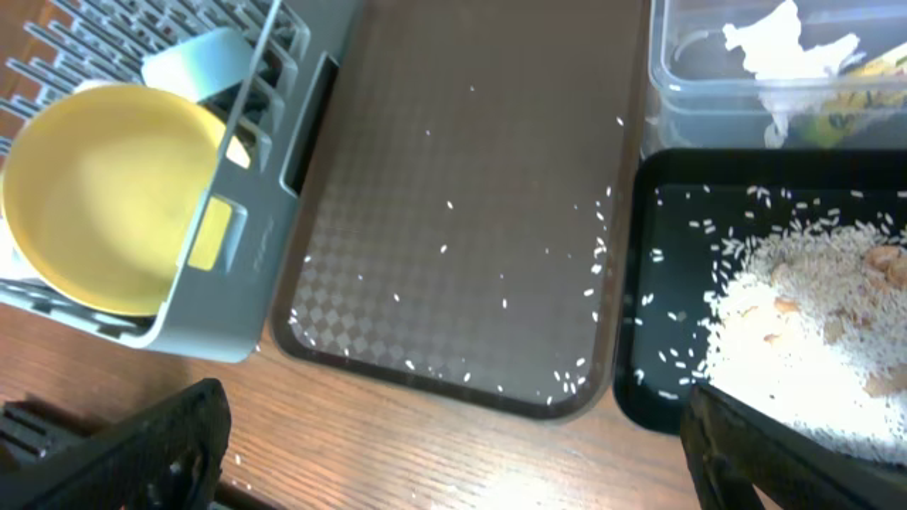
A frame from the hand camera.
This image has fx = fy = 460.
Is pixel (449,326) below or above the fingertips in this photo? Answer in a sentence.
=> In the photo, pixel (449,326) is above the fingertips.
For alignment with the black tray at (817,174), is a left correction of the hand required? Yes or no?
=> No.
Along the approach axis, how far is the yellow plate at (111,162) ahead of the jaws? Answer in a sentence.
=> Counting only the direction the gripper points, the yellow plate is ahead of the jaw tips by 28.4 cm.
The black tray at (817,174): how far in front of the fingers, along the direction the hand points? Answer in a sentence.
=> Ignoring sideways offset, the black tray at (817,174) is ahead of the fingertips along the tool axis by 22.6 cm.
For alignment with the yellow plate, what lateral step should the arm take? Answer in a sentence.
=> The sideways correction needed to align the end effector with the yellow plate is 27.0 cm left.
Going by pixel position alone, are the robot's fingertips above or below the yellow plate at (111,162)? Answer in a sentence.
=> In the photo, the robot's fingertips are below the yellow plate at (111,162).
